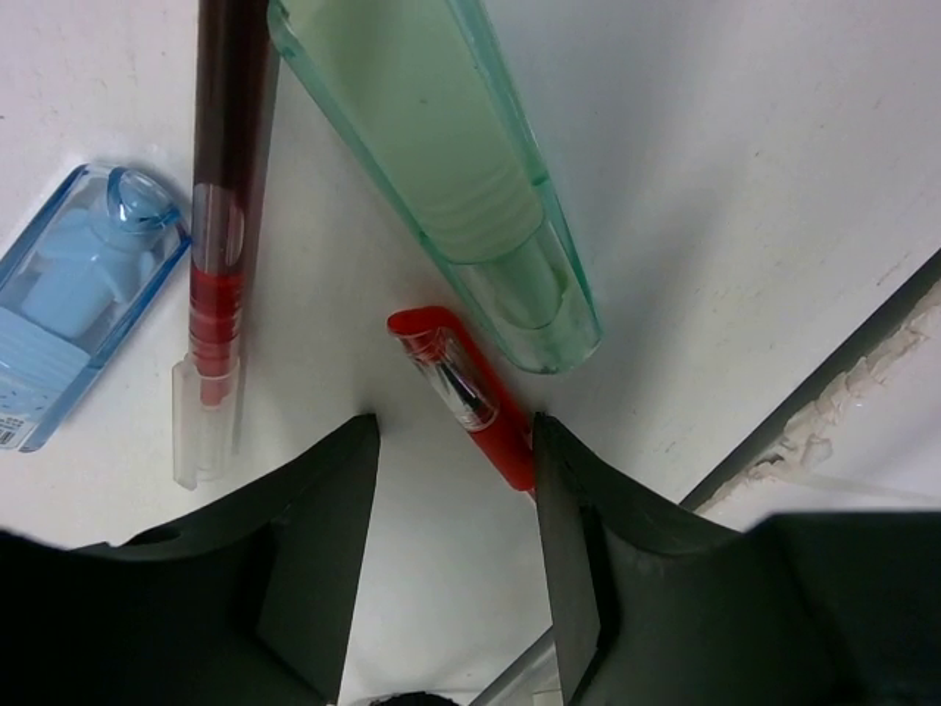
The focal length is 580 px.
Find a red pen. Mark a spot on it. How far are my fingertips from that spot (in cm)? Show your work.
Where the fingertips would meet: pixel (449, 425), depth ≈ 14.9 cm
Red pen: pixel (433, 334), depth ≈ 11.8 cm
Forward = object depth - fingertip depth = 11.8 - 14.9 = -3.1 cm
Right of the fingertips ≈ -0.2 cm
Down from the fingertips ≈ -2.2 cm
Total distance = √(forward² + right² + down²) = √((-3.1)² + (-0.2)² + (-2.2)²) = 3.8 cm
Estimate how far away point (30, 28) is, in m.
0.08
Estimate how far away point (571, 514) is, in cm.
8.8
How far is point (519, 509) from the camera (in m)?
0.18
